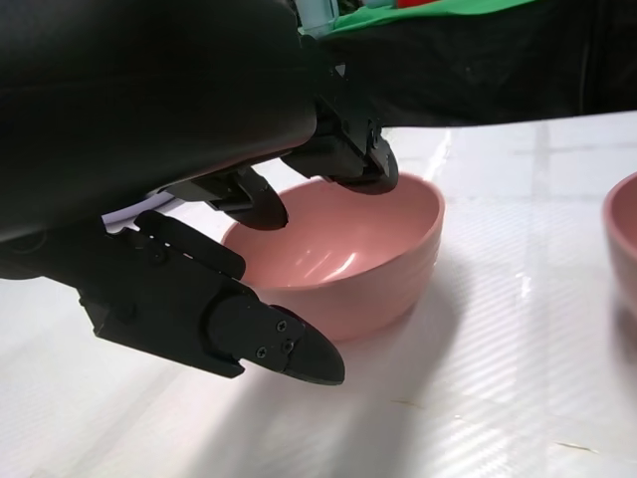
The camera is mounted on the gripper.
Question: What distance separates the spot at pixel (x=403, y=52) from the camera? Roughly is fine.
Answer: 80 cm from the camera.

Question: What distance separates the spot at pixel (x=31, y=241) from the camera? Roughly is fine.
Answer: 7 cm from the camera.

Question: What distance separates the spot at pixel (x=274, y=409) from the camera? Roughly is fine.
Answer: 18 cm from the camera.

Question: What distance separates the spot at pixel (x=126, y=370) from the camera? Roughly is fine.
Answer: 23 cm from the camera.

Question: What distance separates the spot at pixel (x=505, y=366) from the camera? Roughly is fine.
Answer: 17 cm from the camera.

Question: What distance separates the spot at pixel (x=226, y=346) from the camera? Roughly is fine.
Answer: 10 cm from the camera.

